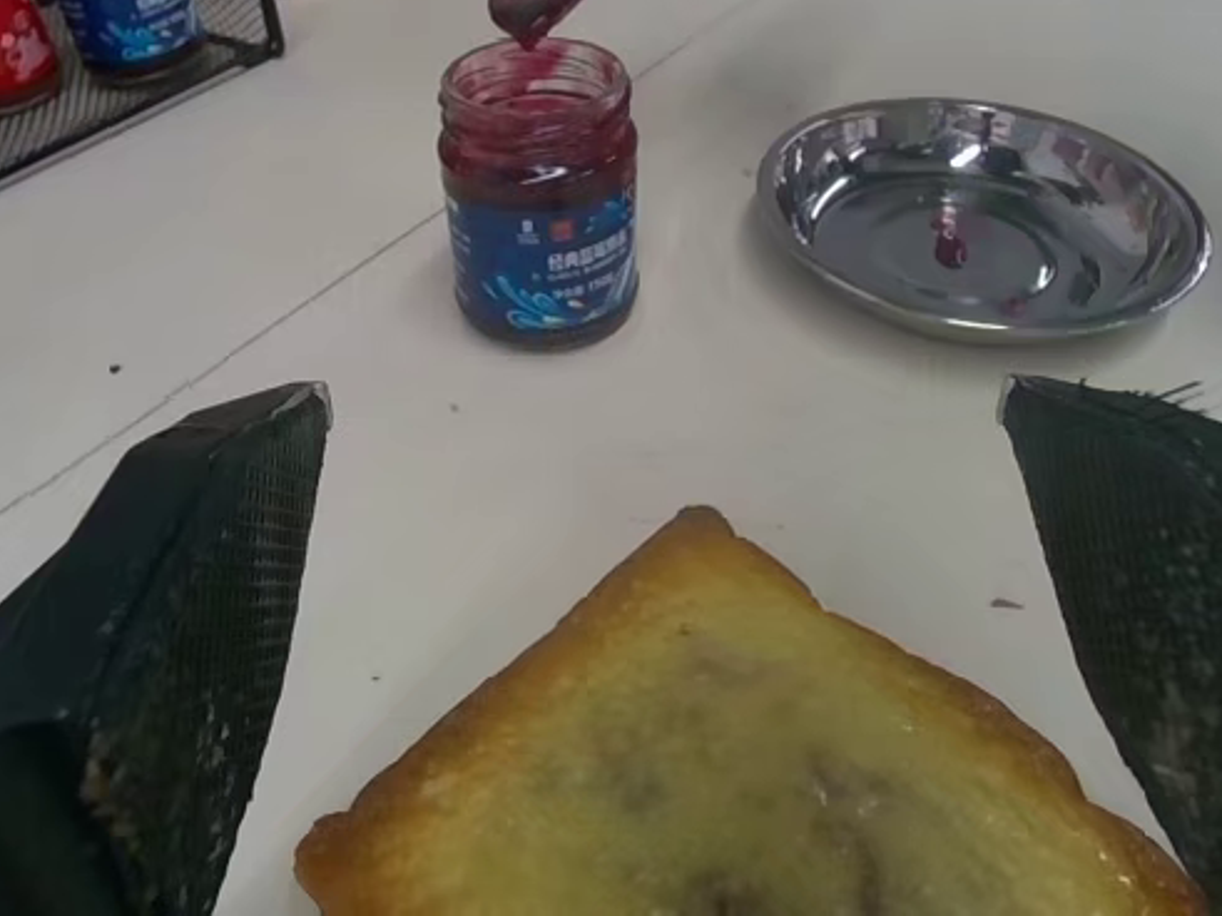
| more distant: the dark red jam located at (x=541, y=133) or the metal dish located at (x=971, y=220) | the metal dish |
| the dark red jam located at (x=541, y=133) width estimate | 5.3 centimeters |
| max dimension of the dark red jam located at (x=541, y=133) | 8.9 centimeters |
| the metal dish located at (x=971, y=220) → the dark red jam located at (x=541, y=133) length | 17.3 centimeters |
